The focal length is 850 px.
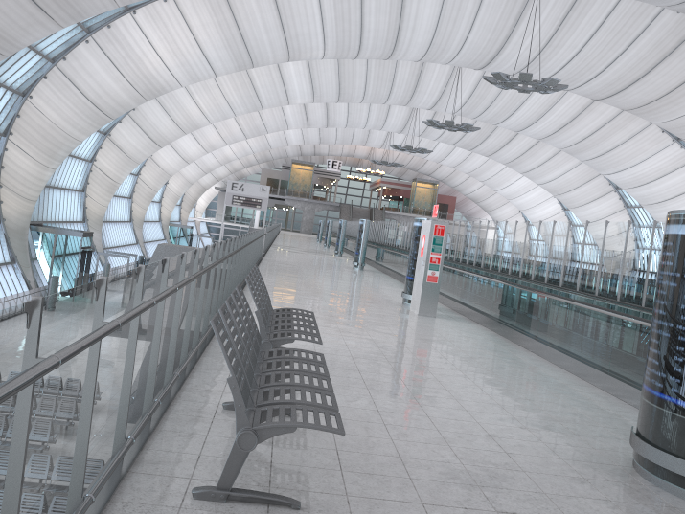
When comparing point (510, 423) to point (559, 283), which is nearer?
point (510, 423)

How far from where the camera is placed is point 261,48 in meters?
45.0

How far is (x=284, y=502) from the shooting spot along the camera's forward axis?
427 centimetres

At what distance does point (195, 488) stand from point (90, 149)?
5872cm

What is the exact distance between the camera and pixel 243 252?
16.3m

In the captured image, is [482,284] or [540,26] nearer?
[482,284]

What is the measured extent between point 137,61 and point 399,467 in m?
40.8

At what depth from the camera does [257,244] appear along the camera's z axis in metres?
24.0

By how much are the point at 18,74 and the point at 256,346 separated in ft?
123

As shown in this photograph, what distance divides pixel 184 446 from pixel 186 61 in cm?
4140

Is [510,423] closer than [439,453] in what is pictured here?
No

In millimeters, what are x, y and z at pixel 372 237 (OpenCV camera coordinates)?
(1899, -1225, 53891)

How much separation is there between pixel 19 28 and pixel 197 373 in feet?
78.7

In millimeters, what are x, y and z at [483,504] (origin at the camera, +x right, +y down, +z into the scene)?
(789, 1385, 4768)

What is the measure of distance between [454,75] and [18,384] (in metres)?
60.2

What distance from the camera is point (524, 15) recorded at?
4202 cm

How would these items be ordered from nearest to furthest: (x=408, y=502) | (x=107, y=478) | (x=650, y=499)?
(x=107, y=478)
(x=408, y=502)
(x=650, y=499)

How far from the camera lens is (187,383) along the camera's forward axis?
6983mm

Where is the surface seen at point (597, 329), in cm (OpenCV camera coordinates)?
(314, 90, 1040)

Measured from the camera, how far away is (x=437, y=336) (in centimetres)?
1291

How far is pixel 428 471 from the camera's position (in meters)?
5.31

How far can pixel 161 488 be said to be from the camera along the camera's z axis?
14.2 ft

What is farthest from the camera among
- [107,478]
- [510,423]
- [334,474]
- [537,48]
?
[537,48]
